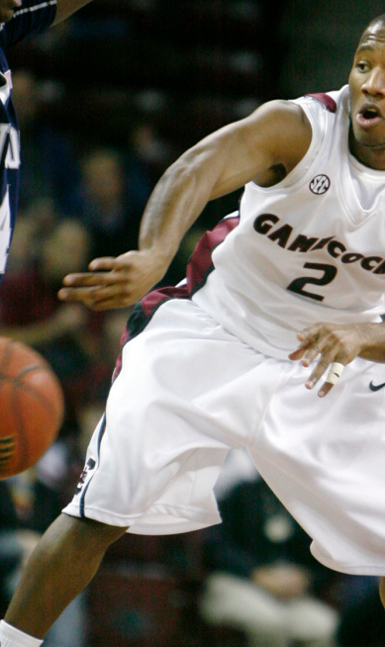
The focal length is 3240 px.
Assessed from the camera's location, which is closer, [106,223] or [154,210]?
[154,210]

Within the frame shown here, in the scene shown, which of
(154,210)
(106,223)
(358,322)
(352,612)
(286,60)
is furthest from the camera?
(286,60)

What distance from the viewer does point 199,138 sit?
2168 centimetres

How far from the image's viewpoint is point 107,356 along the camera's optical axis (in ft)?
55.9

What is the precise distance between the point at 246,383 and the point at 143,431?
0.46 metres

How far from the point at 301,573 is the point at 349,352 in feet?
29.1

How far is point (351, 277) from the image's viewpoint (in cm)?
838

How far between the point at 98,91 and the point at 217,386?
13791 mm

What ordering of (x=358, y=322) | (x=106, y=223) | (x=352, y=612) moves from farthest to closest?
(x=106, y=223) > (x=352, y=612) > (x=358, y=322)

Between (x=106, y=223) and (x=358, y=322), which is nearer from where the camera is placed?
(x=358, y=322)

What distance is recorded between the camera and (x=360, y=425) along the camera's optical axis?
27.6 ft

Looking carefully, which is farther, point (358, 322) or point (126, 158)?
point (126, 158)

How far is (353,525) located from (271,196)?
0.87 metres

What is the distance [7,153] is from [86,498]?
1122 mm

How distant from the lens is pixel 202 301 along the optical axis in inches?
343

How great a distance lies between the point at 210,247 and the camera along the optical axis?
889 centimetres

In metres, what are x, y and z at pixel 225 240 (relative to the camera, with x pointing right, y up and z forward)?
(0.09, 0.22, 8.70)

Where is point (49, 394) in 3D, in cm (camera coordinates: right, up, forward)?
(-37, -18, 845)

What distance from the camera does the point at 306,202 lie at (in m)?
8.15

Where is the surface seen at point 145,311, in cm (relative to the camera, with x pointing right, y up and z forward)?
(-12, 3, 871)

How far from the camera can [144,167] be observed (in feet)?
65.5

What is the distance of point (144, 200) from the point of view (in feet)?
62.7

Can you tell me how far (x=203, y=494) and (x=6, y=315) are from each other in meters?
8.63
